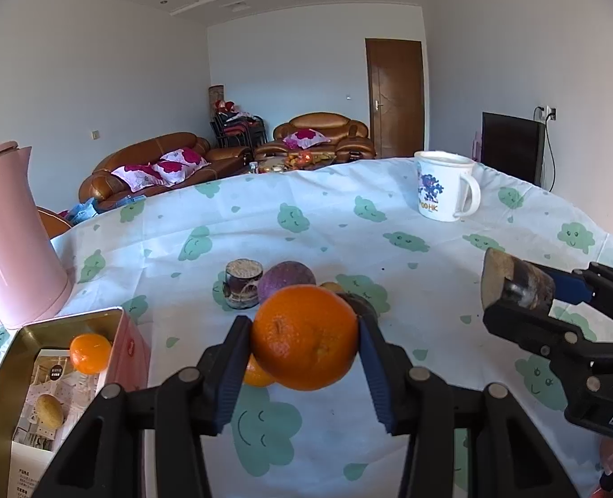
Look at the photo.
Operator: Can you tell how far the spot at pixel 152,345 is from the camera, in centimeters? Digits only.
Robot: 20.2
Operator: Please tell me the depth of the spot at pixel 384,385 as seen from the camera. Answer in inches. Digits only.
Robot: 2.9
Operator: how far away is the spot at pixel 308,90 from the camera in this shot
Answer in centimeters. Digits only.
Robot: 374.6
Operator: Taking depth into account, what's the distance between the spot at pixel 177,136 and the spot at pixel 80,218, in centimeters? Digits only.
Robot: 240.1
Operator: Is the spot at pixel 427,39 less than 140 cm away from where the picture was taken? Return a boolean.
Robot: False
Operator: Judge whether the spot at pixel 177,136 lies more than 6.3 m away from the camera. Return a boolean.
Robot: False
